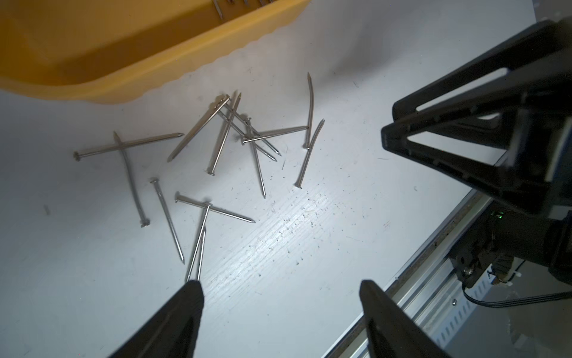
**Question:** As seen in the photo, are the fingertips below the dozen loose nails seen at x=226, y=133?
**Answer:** yes

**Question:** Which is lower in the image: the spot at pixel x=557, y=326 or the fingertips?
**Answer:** the spot at pixel x=557, y=326

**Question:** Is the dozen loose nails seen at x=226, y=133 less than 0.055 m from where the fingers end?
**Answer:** no

